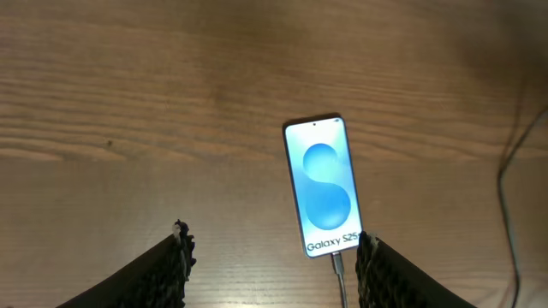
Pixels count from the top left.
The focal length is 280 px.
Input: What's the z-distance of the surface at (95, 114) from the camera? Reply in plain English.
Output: Measured from the camera, the surface at (95, 114) is 29 cm away.
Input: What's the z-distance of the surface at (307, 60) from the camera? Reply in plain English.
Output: Measured from the camera, the surface at (307, 60) is 33 cm away.
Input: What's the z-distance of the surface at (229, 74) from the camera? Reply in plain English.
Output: Measured from the camera, the surface at (229, 74) is 31 cm away.
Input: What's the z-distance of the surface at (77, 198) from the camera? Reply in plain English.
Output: Measured from the camera, the surface at (77, 198) is 28 cm away.
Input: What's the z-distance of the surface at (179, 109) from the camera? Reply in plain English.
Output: Measured from the camera, the surface at (179, 109) is 30 cm away.
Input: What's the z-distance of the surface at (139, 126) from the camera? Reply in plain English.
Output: Measured from the camera, the surface at (139, 126) is 29 cm away.
